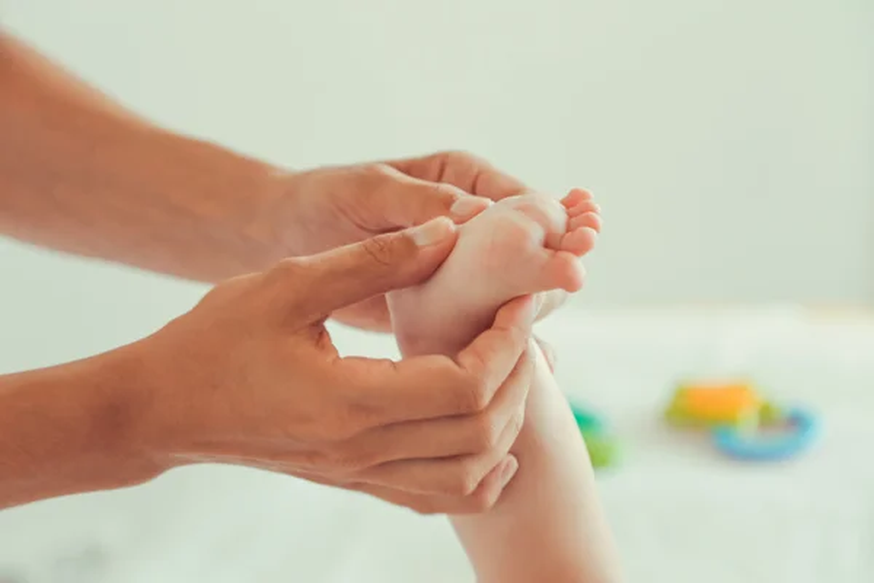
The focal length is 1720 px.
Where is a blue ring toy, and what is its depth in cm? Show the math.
Location: (769, 443)
Edges: (718, 448), (819, 430)
Span in the image = √((819 - 718)² + (448 - 430)²) = 103 px
Real span ≈ 7.5 cm
Distance = focal length × real span / span in the image = 1720 × 7.5 / 103 = 125.2 cm
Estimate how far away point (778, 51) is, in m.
1.724
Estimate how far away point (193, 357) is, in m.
0.819
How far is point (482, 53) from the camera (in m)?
1.691
